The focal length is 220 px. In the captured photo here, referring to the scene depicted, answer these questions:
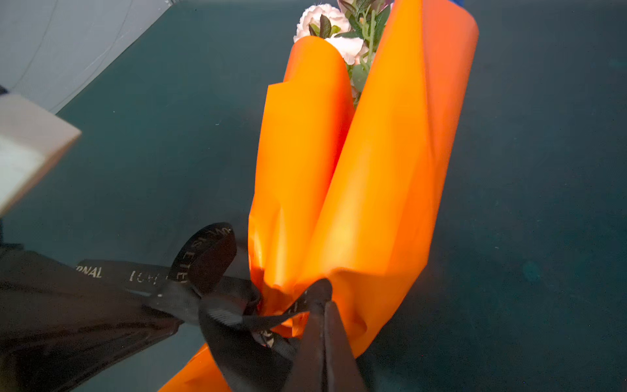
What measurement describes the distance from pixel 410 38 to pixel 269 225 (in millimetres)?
121

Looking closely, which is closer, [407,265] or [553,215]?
[407,265]

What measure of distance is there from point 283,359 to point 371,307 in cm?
4.7

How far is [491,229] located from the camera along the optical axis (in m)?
0.191

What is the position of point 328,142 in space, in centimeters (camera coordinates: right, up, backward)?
(0.6, 2.9, -14.3)

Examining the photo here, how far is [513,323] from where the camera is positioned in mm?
160

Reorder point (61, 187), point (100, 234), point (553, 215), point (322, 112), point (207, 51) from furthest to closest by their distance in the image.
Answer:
point (207, 51) > point (61, 187) > point (100, 234) > point (553, 215) > point (322, 112)

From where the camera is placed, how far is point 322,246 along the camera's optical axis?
107 millimetres

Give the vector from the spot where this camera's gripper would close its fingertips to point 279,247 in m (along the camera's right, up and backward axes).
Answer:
(-0.021, 0.021, -0.027)

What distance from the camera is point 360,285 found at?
9.9cm

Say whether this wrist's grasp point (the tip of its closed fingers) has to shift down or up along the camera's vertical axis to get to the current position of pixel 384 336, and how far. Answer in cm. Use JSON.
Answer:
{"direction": "down", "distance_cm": 5.7}

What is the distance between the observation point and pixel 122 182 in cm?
30.5

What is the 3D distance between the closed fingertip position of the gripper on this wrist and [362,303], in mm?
22

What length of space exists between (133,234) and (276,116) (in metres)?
0.244

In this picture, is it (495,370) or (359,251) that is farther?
(495,370)

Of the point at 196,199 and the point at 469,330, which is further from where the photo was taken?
the point at 196,199

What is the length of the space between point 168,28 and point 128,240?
0.496 meters

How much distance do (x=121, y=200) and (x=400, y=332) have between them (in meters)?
0.357

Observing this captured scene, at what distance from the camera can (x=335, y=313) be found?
79 millimetres

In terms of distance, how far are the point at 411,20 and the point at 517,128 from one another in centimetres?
19.7

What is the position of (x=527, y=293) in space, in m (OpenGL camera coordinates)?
(0.158, -0.074, -0.166)

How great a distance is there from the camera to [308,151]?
13.9 centimetres

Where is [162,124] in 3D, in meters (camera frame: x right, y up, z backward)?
(-0.249, 0.098, -0.349)

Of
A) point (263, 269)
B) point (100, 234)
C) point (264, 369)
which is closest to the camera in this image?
point (264, 369)

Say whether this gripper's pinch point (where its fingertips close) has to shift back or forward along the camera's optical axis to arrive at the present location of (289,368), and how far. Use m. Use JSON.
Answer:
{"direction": "back", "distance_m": 0.025}

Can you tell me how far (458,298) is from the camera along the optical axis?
0.569 ft

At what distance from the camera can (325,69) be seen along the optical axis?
15.7 cm
